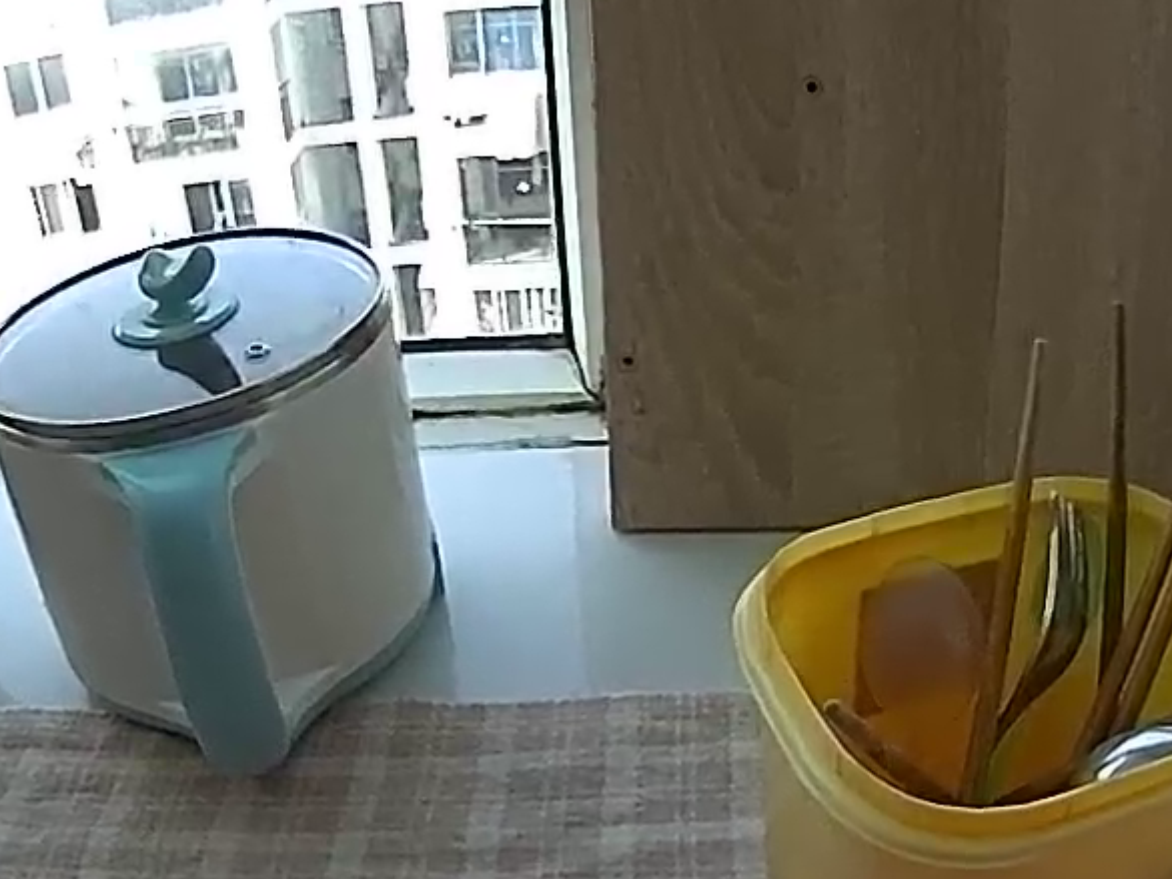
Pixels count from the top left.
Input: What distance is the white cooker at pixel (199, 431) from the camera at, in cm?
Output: About 39.6 centimeters from the camera.
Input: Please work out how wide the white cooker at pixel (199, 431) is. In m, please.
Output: Close to 0.156 meters.
